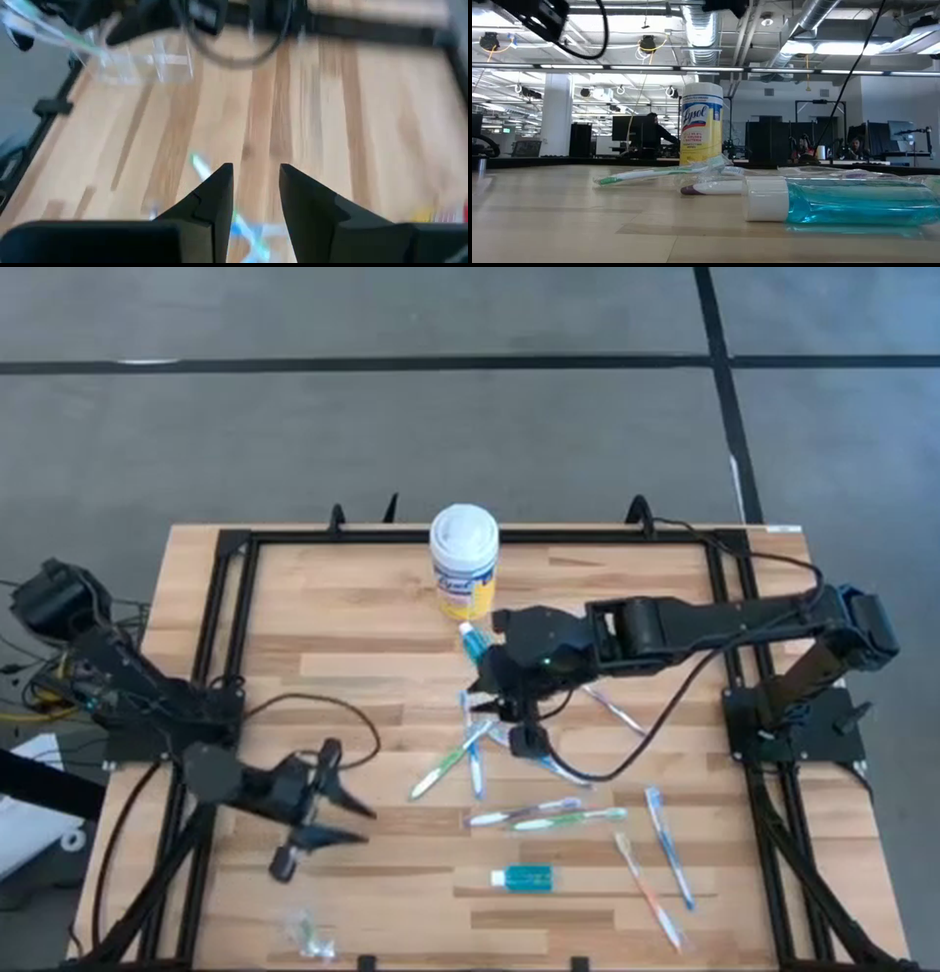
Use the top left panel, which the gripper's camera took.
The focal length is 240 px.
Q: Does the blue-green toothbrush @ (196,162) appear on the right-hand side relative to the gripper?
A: no
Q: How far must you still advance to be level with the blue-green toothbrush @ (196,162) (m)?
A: about 0.230 meters
